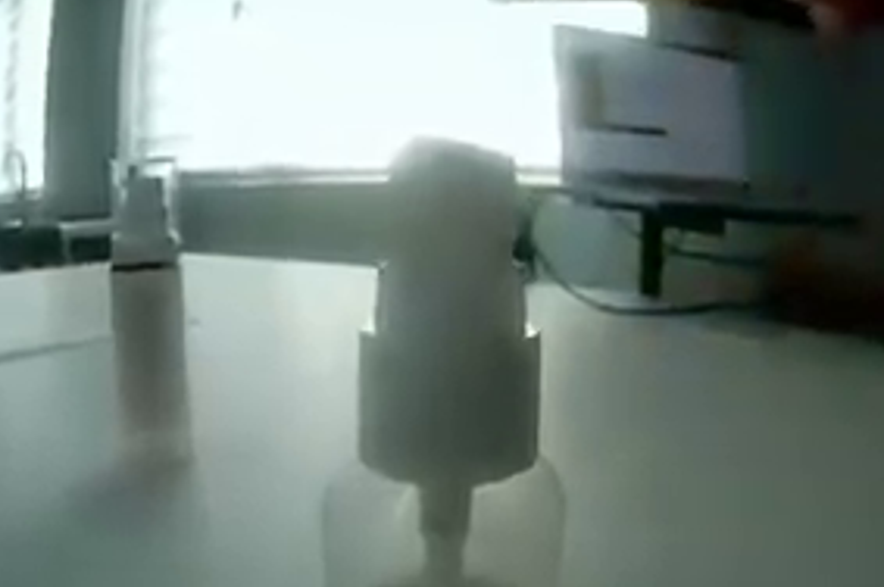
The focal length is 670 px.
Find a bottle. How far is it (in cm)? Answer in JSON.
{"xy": [445, 513], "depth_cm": 7.3}
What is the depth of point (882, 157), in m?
0.754
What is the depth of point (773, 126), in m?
0.891
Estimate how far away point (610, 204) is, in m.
0.784
